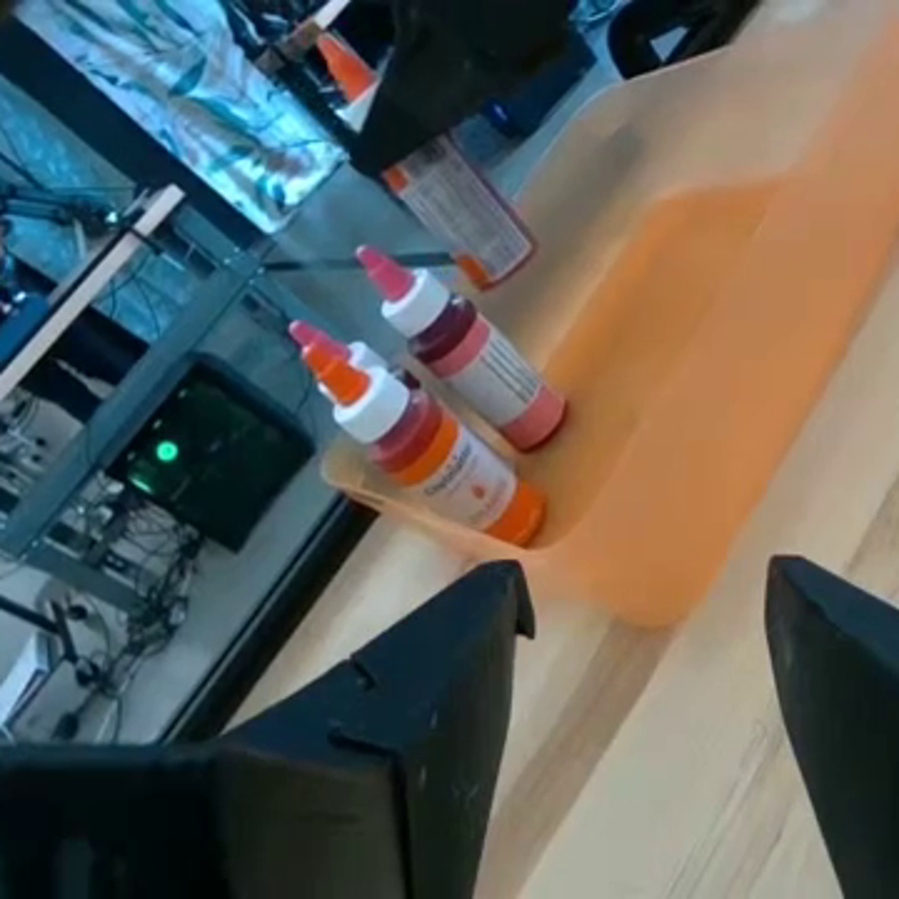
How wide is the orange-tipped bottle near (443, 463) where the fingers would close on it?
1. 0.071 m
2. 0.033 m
2
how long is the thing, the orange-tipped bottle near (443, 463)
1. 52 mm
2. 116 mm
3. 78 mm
2
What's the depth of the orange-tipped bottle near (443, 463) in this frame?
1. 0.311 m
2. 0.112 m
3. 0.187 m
1
